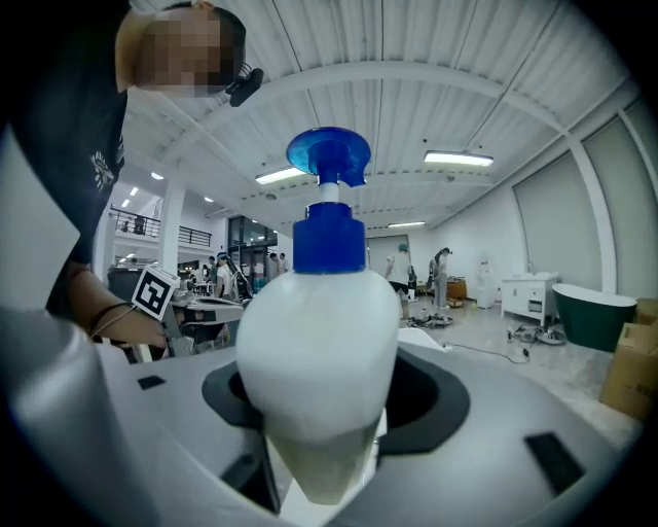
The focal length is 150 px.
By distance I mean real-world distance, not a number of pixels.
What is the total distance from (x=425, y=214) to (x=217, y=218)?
10.43 m

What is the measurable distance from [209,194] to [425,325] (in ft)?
14.64

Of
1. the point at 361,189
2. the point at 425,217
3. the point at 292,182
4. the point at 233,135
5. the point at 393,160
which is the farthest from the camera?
the point at 425,217

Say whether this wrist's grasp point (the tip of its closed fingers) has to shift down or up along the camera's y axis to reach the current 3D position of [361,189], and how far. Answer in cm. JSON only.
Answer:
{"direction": "up", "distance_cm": 163.1}

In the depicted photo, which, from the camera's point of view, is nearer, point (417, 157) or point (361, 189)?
point (417, 157)

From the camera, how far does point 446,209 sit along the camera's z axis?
3846mm

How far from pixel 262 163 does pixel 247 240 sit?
21.417ft

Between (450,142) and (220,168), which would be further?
(220,168)

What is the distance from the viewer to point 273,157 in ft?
6.40

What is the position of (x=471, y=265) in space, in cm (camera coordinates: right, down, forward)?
(377.7, 4.6, 336.5)

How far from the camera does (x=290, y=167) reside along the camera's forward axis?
1840mm

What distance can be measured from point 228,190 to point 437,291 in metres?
5.31

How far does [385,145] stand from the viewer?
183.9 cm

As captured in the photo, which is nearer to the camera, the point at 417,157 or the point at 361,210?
the point at 417,157

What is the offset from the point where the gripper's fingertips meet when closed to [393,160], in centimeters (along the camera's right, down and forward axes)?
(99.7, -172.4, 203.3)

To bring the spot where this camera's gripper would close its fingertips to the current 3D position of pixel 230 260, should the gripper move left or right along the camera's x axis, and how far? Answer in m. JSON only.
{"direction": "left", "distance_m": 1.567}

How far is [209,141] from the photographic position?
4.461ft

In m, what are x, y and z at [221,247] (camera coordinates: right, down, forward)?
(-6.296, -0.902, 7.726)

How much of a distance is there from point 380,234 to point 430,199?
2595mm

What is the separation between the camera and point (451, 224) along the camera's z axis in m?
4.06

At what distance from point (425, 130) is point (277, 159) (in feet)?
6.91

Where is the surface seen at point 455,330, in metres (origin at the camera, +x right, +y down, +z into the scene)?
(2.020, 1.101, 2.009)

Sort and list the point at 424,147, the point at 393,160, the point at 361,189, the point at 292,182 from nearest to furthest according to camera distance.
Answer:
the point at 424,147, the point at 393,160, the point at 292,182, the point at 361,189

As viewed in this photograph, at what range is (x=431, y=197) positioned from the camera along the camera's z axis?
11.078 feet

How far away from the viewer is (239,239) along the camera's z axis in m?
7.71

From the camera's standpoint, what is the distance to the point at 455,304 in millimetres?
3133

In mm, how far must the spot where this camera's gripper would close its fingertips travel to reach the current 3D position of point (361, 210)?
4497
